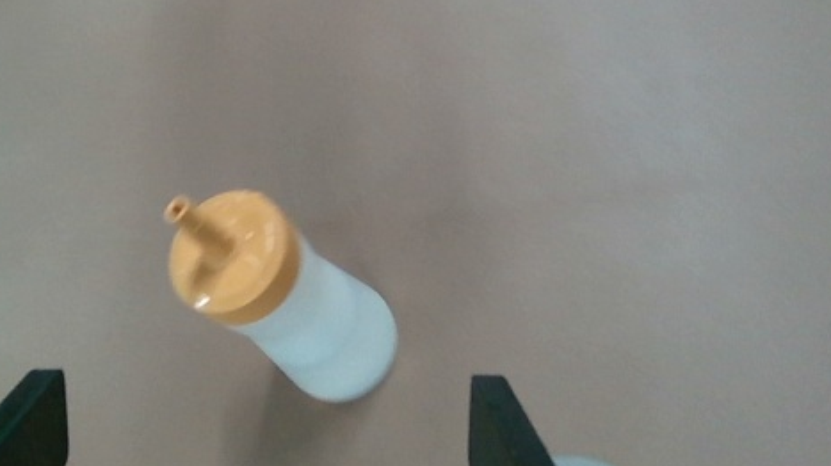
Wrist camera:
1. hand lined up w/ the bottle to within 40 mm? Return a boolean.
True
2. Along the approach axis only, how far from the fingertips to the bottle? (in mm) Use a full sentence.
Projected onto the approach axis, the distance from the fingertips to the bottle comes to 122 mm.
